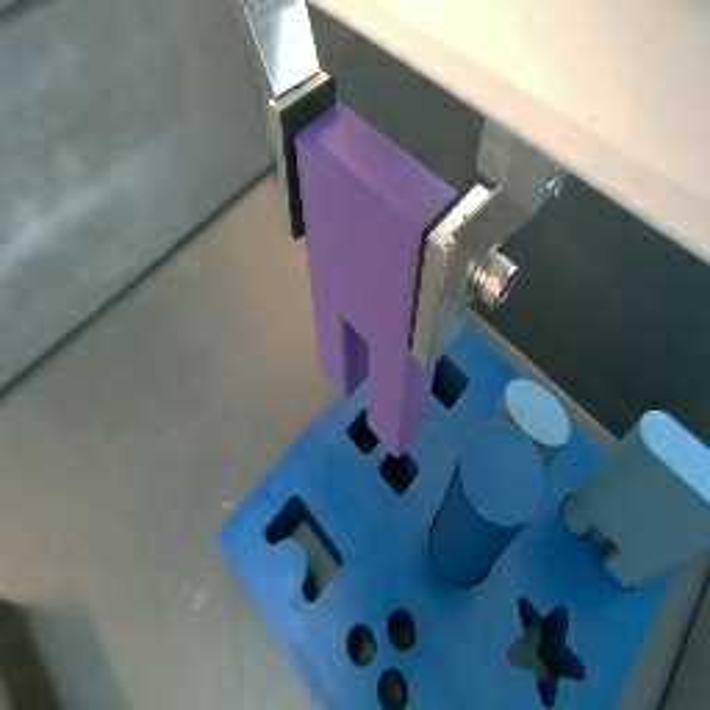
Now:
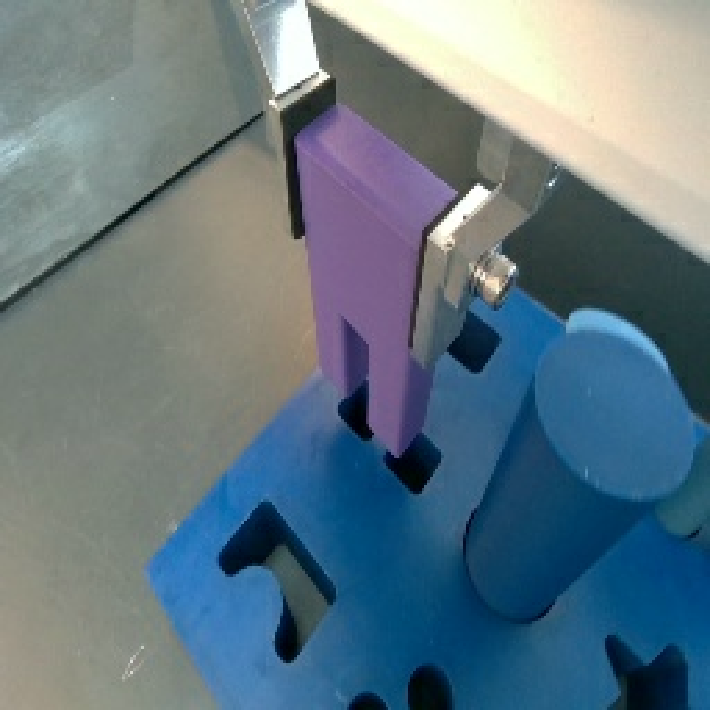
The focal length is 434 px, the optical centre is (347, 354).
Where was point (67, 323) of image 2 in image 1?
[136, 338]
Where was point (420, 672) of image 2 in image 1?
[397, 613]
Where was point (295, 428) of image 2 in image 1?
[316, 443]
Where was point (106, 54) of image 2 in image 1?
[162, 111]
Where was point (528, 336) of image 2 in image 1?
[489, 381]
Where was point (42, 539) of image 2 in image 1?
[131, 508]
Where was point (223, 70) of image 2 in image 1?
[256, 117]
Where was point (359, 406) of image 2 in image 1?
[362, 425]
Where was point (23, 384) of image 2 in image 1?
[106, 387]
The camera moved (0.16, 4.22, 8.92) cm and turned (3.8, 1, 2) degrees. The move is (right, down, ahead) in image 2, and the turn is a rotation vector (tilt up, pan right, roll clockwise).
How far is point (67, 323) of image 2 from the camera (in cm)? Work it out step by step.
Same point in image 1: (136, 338)
Lens distortion: small
With the camera's turn undone = (136, 338) rotated by (-3.8, -1, -2) degrees = (127, 374)
Parallax in x = 127 - 67 = 60 px
Pixels from centre = 127 - 347 = -220 px
Depth = (focal length * move right - pixels from centre * move ahead) / parallax = (434 * 0.16 - (-220) * 8.92) / 60 = (69.44 - (-1962.4)) / 60 = 2031.84 / 60 = 33.9 cm
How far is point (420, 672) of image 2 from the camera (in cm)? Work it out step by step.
Same point in image 1: (397, 613)
Lens distortion: small, but non-square pixels can throw off triangulation
Depth by eye ≈ 18.7 cm
